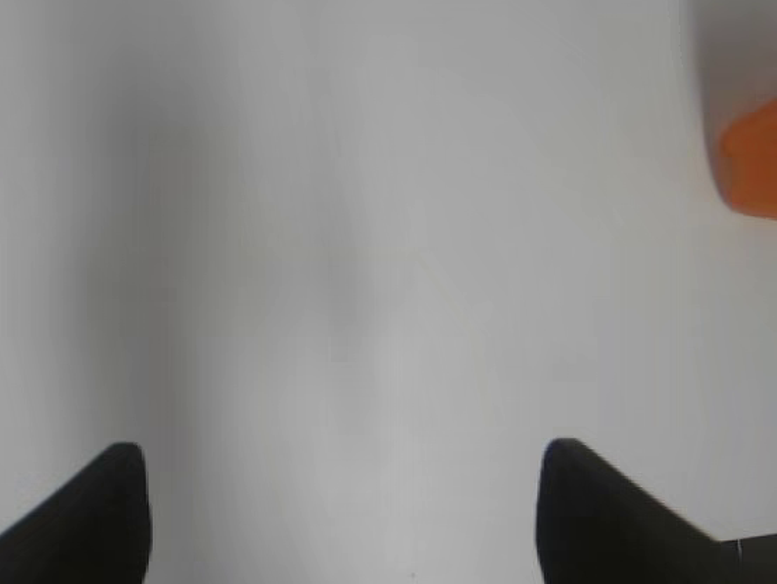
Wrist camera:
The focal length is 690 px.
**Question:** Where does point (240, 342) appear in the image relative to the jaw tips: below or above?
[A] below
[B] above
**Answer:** [B] above

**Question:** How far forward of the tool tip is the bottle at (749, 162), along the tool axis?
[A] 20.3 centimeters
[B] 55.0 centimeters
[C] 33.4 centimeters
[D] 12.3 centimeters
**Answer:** [A] 20.3 centimeters

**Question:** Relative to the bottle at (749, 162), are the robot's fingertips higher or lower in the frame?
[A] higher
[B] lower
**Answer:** [B] lower

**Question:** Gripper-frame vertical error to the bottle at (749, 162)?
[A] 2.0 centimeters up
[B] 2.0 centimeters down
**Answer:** [A] 2.0 centimeters up

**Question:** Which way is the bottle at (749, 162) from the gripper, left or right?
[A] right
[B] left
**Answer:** [A] right

